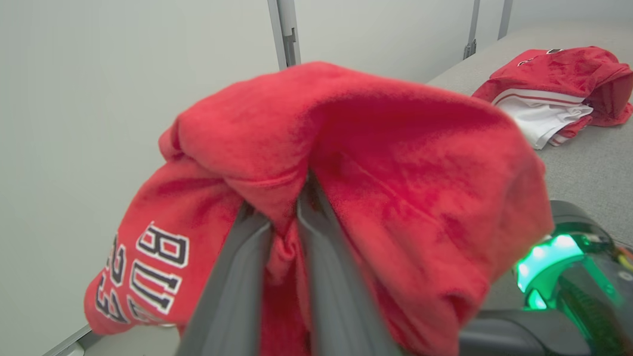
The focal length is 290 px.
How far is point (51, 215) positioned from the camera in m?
0.483

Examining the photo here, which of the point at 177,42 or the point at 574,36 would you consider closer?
the point at 177,42

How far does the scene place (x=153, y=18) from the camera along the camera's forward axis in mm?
477

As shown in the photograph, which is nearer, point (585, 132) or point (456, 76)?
point (585, 132)

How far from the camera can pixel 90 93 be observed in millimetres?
455

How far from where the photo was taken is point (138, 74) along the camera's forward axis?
1.631 ft

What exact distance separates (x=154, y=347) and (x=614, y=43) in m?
1.358

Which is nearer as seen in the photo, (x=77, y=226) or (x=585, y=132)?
(x=585, y=132)

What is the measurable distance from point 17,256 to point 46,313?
0.154 m

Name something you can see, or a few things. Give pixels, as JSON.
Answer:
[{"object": "green lamp", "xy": [545, 260]}]

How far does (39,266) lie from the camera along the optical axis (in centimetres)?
49.9

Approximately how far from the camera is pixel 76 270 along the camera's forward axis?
1.813ft

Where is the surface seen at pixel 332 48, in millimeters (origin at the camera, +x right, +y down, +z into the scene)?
(48, -374, 816)

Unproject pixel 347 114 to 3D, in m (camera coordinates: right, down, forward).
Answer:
(0.010, -0.019, 0.089)

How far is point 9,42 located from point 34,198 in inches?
10.18

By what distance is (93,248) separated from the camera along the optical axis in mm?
559

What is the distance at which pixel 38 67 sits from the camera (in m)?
0.391

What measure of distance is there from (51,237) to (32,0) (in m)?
0.404
